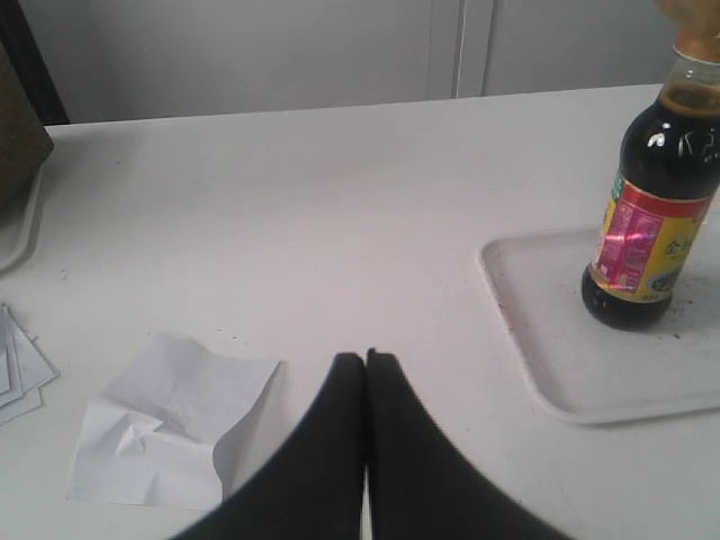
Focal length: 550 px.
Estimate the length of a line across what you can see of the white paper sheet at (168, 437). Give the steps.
True size ~ 12.5 cm
Opposite edges: (152, 505), (193, 342)
Size in pixels = sqrt((193 - 152)**2 + (505 - 342)**2) = 168 px
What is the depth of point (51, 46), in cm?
104.7
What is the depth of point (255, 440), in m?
0.388
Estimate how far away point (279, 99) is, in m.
1.120
